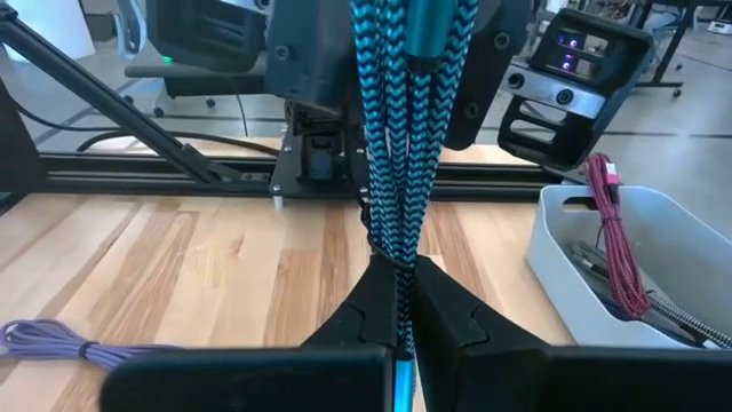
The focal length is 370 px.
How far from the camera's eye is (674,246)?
14.50 inches

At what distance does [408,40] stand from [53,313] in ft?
1.292

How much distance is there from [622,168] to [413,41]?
3.110m

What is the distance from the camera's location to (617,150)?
9.450 feet

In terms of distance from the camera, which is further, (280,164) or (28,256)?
(280,164)

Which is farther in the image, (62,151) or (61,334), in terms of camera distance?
(62,151)

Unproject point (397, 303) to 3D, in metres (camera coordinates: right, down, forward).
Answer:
(0.006, 0.020, 0.083)

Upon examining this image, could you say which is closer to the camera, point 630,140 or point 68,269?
point 68,269

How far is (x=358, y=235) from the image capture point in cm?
43.5

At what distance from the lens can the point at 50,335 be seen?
11.57 inches

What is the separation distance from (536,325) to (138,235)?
1.379 feet

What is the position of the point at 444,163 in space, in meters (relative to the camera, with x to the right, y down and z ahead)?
(0.113, -0.073, 0.562)

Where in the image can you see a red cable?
(613, 234)

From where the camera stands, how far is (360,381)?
37 mm

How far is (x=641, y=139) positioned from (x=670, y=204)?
3.377 metres

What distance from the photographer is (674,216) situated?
37.0 cm

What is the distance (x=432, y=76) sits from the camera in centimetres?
7.8

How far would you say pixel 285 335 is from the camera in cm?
31.6
